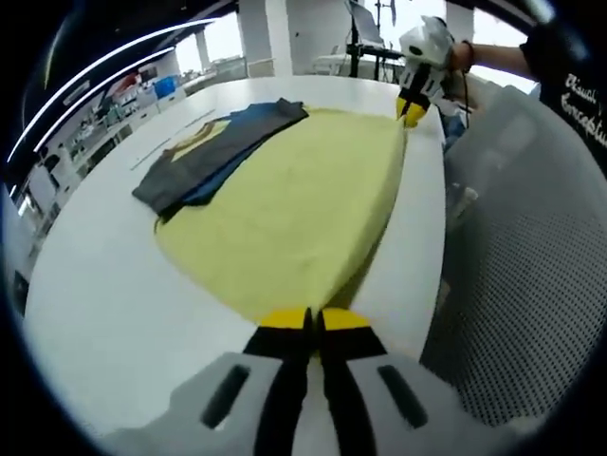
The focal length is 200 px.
Judging by eye, the point at (279, 286) is 14.1 cm from the camera.
The camera depth at the pale yellow garment at (294, 210) is 18.8 cm.
In this image, the depth of the point at (292, 238) is roughly 16.7 cm.
Measured point to point, the pale yellow garment at (294, 210) and the point at (377, 163) are 11.9 cm apart.
The image puts the point at (264, 142) at a depth of 28.2 cm.
The range from the camera to the point at (377, 163) is 22.5 cm.
